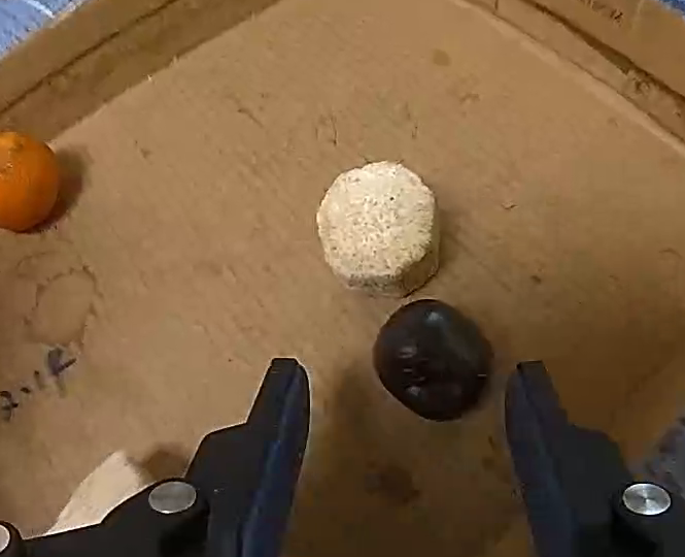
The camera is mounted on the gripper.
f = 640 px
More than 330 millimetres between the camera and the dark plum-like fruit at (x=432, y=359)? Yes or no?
No.

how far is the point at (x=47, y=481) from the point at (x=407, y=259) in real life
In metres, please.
Approximately 0.109 metres.

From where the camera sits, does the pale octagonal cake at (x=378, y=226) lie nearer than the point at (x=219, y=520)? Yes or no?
No.

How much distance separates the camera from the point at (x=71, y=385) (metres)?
Approximately 0.160 metres.

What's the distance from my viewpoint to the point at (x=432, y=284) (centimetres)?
Approximately 16.4 centimetres.

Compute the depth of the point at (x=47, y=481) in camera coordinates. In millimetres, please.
Approximately 148 millimetres.

